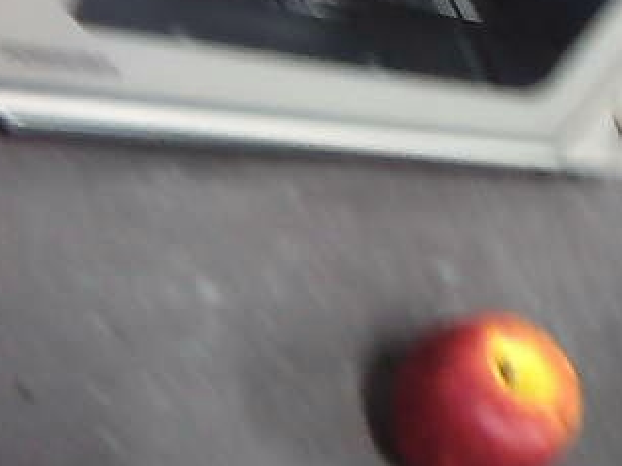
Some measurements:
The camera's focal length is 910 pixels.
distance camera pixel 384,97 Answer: Roughly 43.2 cm from the viewpoint.
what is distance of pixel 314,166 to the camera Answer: Roughly 47.1 cm from the viewpoint.
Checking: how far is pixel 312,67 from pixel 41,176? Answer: Looks like 12.0 cm.
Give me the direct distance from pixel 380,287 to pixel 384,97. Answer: Just about 8.9 cm.
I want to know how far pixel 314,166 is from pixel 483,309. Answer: Roughly 11.2 cm.
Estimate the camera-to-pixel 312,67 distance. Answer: About 40.4 cm.
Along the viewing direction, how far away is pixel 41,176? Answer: Looks like 40.4 cm.
